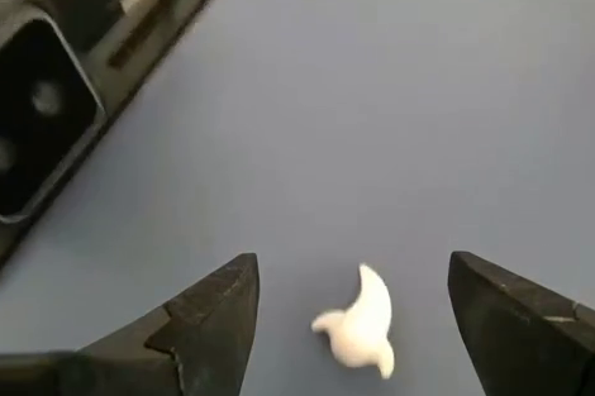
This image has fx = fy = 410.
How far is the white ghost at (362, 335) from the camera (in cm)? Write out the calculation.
Physical size ≈ 2.4 cm
Opposite edges: (341, 361), (391, 302)
Size in the image = √((391 - 341)² + (361 - 302)²) = 77 px
Depth = focal length × physical size / size in the image = 410 × 2.4 / 77 = 12.8 cm
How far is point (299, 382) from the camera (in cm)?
12.2
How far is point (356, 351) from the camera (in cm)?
11.7
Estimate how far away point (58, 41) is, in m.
0.10
